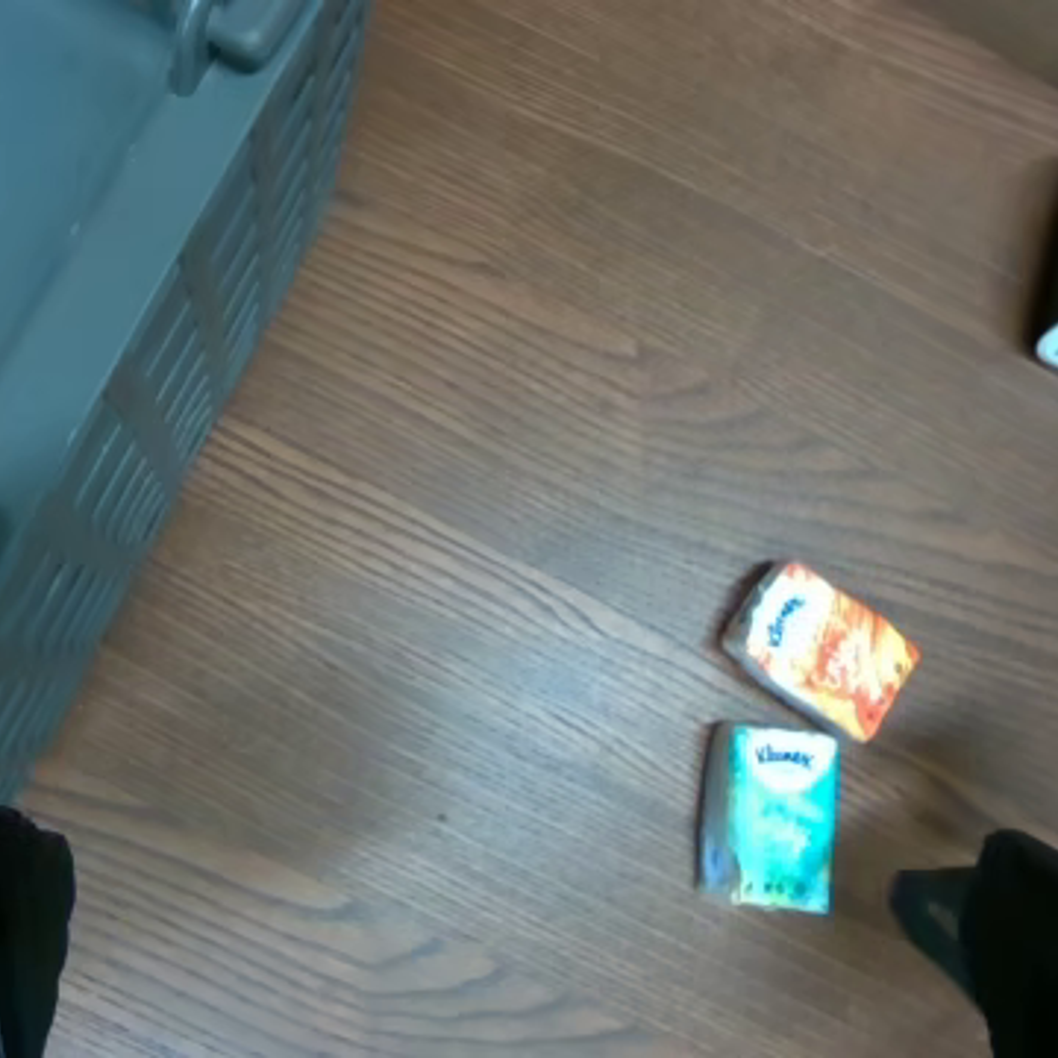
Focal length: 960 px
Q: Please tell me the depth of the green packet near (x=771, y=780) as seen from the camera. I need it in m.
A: 0.407 metres.
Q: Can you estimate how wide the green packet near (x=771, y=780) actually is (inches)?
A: 2.1 inches.
